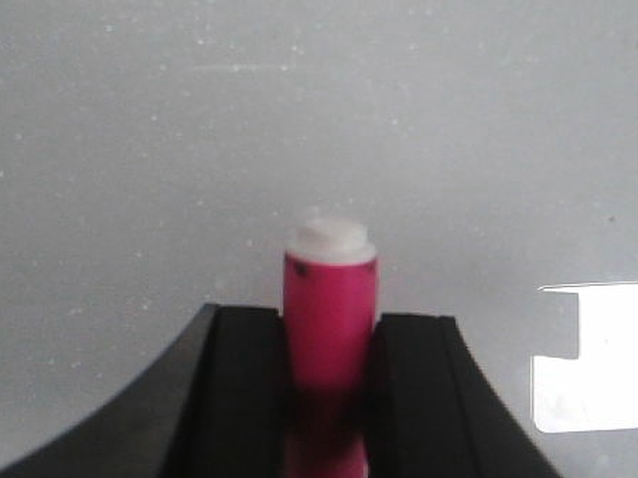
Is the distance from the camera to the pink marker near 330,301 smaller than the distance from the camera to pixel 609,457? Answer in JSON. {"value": true}
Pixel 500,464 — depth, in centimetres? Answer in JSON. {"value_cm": 8.1}
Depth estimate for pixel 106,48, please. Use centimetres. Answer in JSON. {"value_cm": 12.0}
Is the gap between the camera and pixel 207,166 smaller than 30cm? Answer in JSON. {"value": true}
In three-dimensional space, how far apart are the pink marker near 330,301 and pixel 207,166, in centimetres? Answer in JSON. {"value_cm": 3.7}
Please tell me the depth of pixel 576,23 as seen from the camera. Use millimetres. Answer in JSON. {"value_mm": 121}
